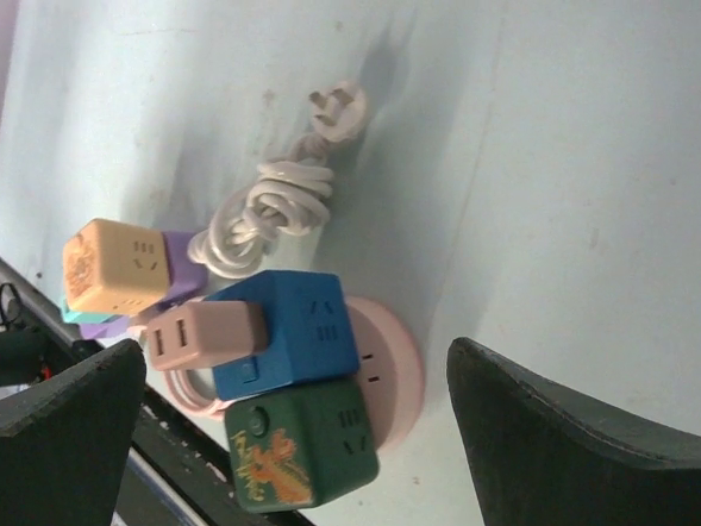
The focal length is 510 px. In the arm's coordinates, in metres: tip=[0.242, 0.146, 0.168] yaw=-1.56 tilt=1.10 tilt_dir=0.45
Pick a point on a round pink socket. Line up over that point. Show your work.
Round pink socket: at (390, 374)
Going straight down, the gripper lands at: (494, 330)
Error right in the image ≈ -0.049 m
Error up in the image ≈ -0.024 m
Image right, in the arm's axes = (cos(yaw), sin(yaw)) = (cos(-1.56), sin(-1.56)) = (0.011, -1.000)
Image up, in the arm's axes = (-sin(yaw), cos(yaw)) = (1.000, 0.011)
Move = error right × image right + error up × image up = -0.049 × (0.011, -1.000) + (-0.024) × (1.000, 0.011) = (-0.025, 0.049) m
Goal = tip + move = (0.242, 0.146) + (-0.025, 0.049) = (0.217, 0.195) m
Distance to move = √((-0.025)² + 0.049²) = 0.055 m
Lined up before the move (within 0.02 m)? 0.055 ≥ 0.02, so no
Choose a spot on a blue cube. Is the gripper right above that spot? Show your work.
Blue cube: at (311, 354)
Going straight down, the gripper lands at: (494, 330)
Error right in the image ≈ -0.067 m
Error up in the image ≈ -0.011 m
Image right, in the arm's axes = (cos(yaw), sin(yaw)) = (cos(-1.56), sin(-1.56)) = (0.011, -1.000)
Image up, in the arm's axes = (-sin(yaw), cos(yaw)) = (1.000, 0.011)
Move = error right × image right + error up × image up = -0.067 × (0.011, -1.000) + (-0.011) × (1.000, 0.011) = (-0.012, 0.067) m
Goal = tip + move = (0.242, 0.146) + (-0.012, 0.067) = (0.230, 0.213) m
Distance to move = √((-0.012)² + 0.067²) = 0.068 m
Lined up (within 0.02 m)? 0.068 ≥ 0.02, so no
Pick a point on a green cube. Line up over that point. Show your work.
Green cube: at (300, 431)
Going straight down, the gripper lands at: (494, 330)
Error right in the image ≈ -0.063 m
Error up in the image ≈ -0.046 m
Image right, in the arm's axes = (cos(yaw), sin(yaw)) = (cos(-1.56), sin(-1.56)) = (0.011, -1.000)
Image up, in the arm's axes = (-sin(yaw), cos(yaw)) = (1.000, 0.011)
Move = error right × image right + error up × image up = -0.063 × (0.011, -1.000) + (-0.046) × (1.000, 0.011) = (-0.047, 0.062) m
Goal = tip + move = (0.242, 0.146) + (-0.047, 0.062) = (0.195, 0.208) m
Distance to move = √((-0.047)² + 0.062²) = 0.078 m
Lined up before the move (within 0.02 m)? 0.078 ≥ 0.02, so no
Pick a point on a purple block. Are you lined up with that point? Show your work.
Purple block: at (188, 273)
Going straight down, the gripper lands at: (494, 330)
Error right in the image ≈ -0.231 m
Error up in the image ≈ 0.043 m
Image right, in the arm's axes = (cos(yaw), sin(yaw)) = (cos(-1.56), sin(-1.56)) = (0.011, -1.000)
Image up, in the arm's axes = (-sin(yaw), cos(yaw)) = (1.000, 0.011)
Move = error right × image right + error up × image up = -0.231 × (0.011, -1.000) + 0.043 × (1.000, 0.011) = (0.040, 0.231) m
Goal = tip + move = (0.242, 0.146) + (0.040, 0.231) = (0.282, 0.377) m
Distance to move = √(0.040² + 0.231²) = 0.234 m
Lined up (within 0.02 m)? 0.234 ≥ 0.02, so no
